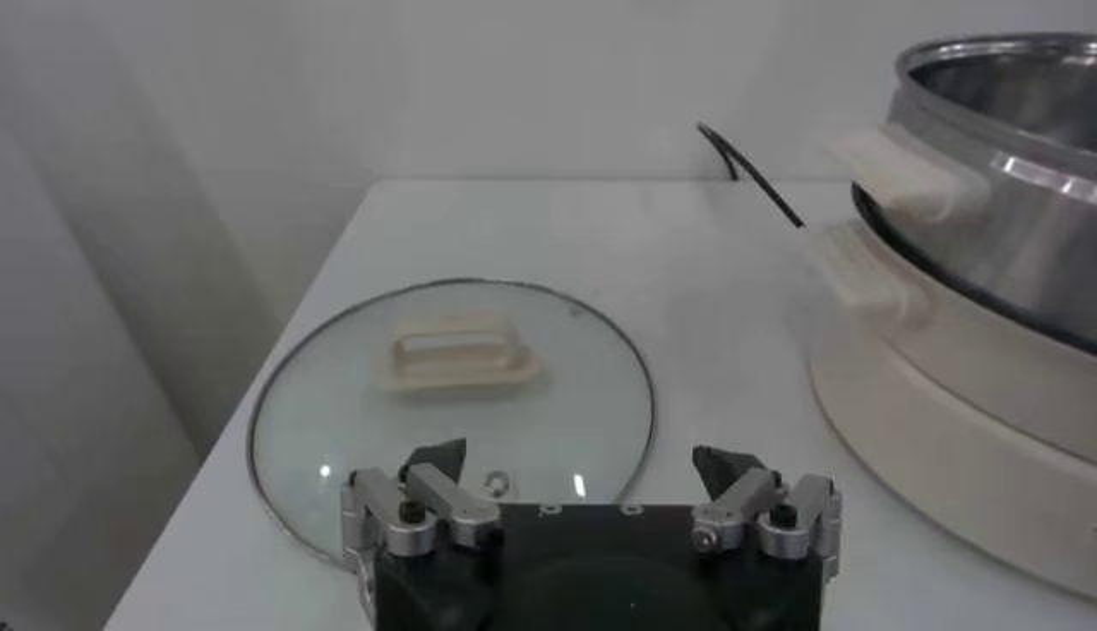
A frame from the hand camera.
How long is it, the cream handle @ [460, 359] (mm)? Return JSON.
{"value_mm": 95}
Would you mind estimating how wide the cream handle @ [460, 359] is (mm)? Return JSON.
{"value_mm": 45}
